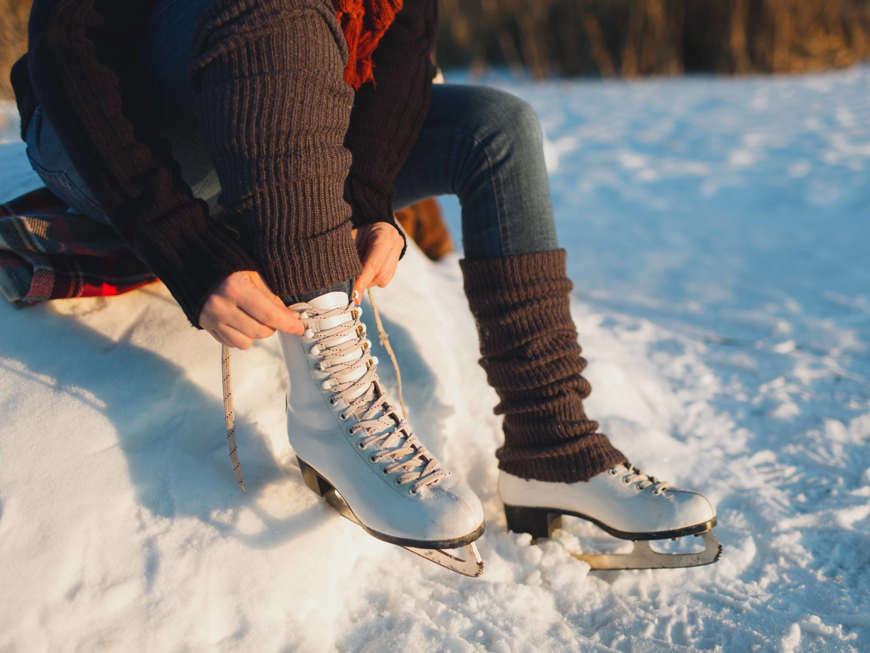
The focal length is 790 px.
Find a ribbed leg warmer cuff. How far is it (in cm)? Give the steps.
Pixel: (535, 366)
Opposite edges: (505, 257), (566, 481)
Span in pixels = √((566 − 505)² + (481 − 257)²) = 232 px
Actual span ≈ 28.0 cm
Distance = focal length × actual span ÷ span in pixels = 790 × 28.0 ÷ 232 = 95.3 cm
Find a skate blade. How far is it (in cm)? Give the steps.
Pixel: (428, 554)
Opposite edges: (324, 496), (482, 573)
Span in pixels = √((482 − 324)² + (573 − 496)²) = 176 px
Actual span ≈ 19.2 cm
Distance = focal length × actual span ÷ span in pixels = 790 × 19.2 ÷ 176 = 86.2 cm
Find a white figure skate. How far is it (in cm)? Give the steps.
Pixel: (371, 441)
Opposite edges: (292, 306), (467, 575)
Span in pixels = √((467 − 292)² + (575 − 306)²) = 321 px
Actual span ≈ 34.9 cm
Distance = focal length × actual span ÷ span in pixels = 790 × 34.9 ÷ 321 = 85.9 cm
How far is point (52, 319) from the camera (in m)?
0.992
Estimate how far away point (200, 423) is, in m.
0.975
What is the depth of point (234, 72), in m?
0.754
